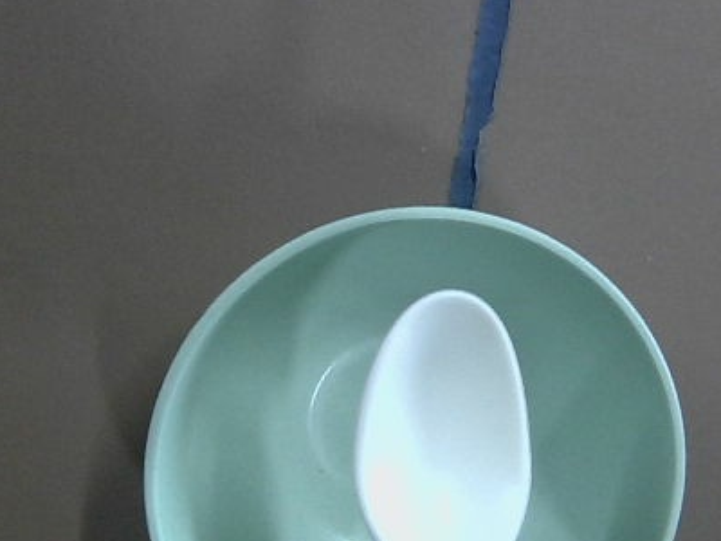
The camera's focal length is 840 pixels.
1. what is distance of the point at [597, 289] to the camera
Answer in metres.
0.208 m
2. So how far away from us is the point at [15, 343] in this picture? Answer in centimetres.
25.0 cm
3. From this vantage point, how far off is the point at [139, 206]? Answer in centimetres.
25.0 cm
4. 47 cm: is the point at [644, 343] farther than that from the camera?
no
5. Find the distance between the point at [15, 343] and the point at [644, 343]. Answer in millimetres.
178 mm
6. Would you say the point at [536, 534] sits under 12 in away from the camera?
yes
